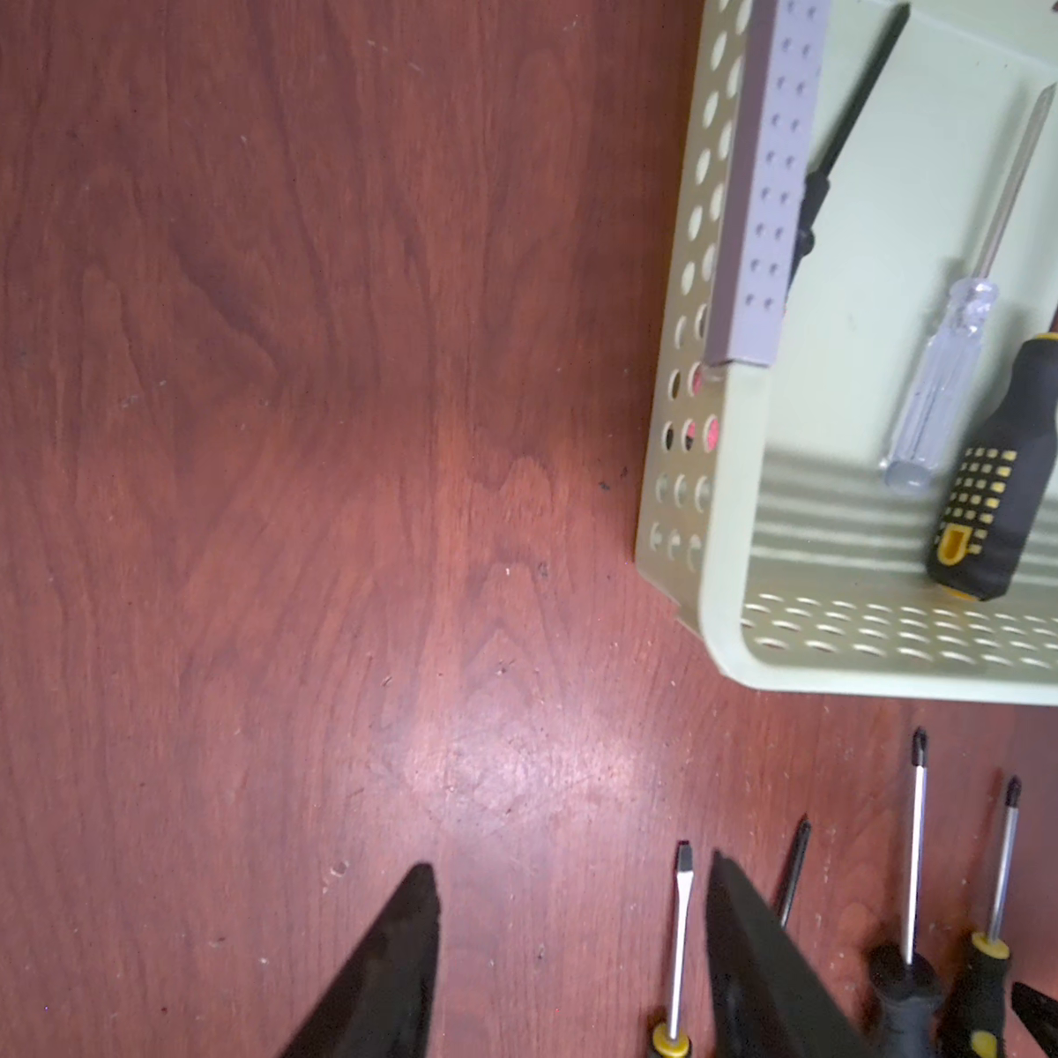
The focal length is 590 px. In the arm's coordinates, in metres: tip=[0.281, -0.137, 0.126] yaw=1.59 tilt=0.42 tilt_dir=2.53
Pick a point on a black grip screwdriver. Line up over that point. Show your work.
Black grip screwdriver: pixel (999, 468)
Going straight down, the gripper lands at: (496, 651)
Error right in the picture ≈ 0.184 m
Error up in the picture ≈ 0.057 m
Picture right, in the arm's axes = (cos(yaw), sin(yaw)) = (cos(1.59), sin(1.59)) = (-0.019, 1.000)
Picture up, in the arm's axes = (-sin(yaw), cos(yaw)) = (-1.000, -0.019)
Move = error right × picture right + error up × picture up = 0.184 × (-0.019, 1.000) + 0.057 × (-1.000, -0.019) = (-0.060, 0.183) m
Target = tip + move = (0.281, -0.137) + (-0.060, 0.183) = (0.221, 0.046) m
Length of the move = √((-0.060)² + 0.183²) = 0.193 m
Lined up already (within 0.02 m)? 0.193 ≥ 0.02, so no
